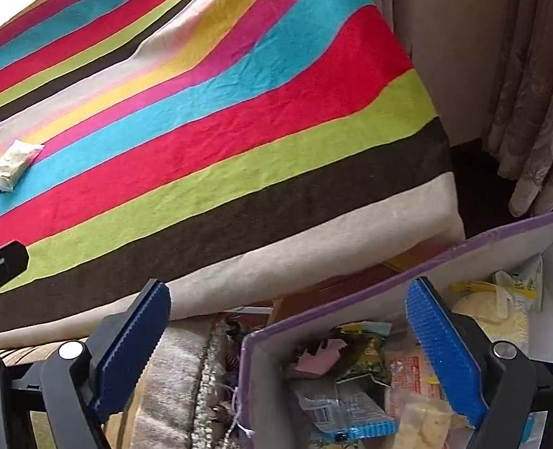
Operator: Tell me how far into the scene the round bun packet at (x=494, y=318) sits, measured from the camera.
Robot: 206 millimetres or so.
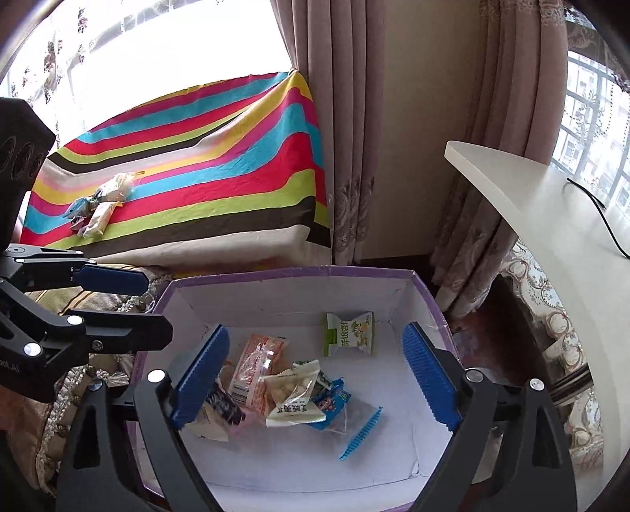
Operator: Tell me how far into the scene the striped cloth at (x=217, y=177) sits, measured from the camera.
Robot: 378 millimetres or so.
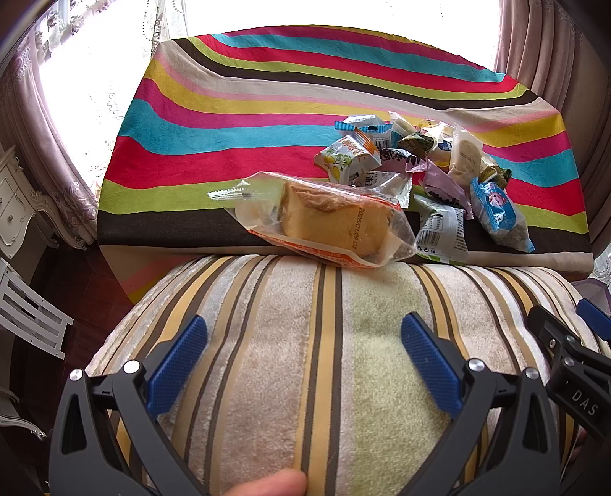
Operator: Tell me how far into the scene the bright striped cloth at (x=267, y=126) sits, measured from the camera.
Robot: 308 millimetres or so.
